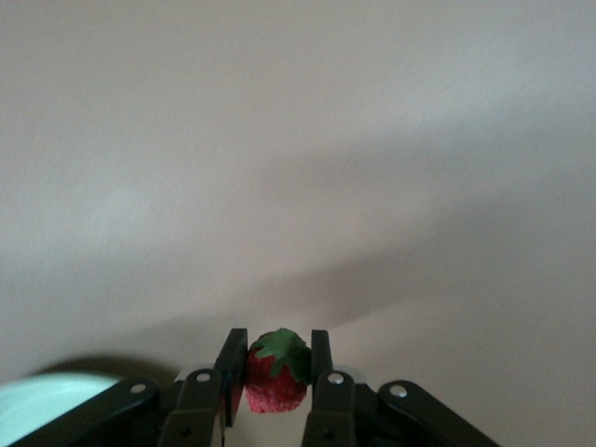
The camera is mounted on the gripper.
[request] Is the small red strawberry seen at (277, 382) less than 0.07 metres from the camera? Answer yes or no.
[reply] No.
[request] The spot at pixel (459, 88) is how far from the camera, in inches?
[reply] About 9.0 inches.
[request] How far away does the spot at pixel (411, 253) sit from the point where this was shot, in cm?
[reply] About 23.9 centimetres.
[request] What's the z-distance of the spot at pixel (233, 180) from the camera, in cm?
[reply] About 22.8 centimetres.
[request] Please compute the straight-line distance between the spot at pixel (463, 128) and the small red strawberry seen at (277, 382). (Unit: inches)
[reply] About 7.5 inches.
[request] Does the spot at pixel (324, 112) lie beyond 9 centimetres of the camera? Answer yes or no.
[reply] Yes.
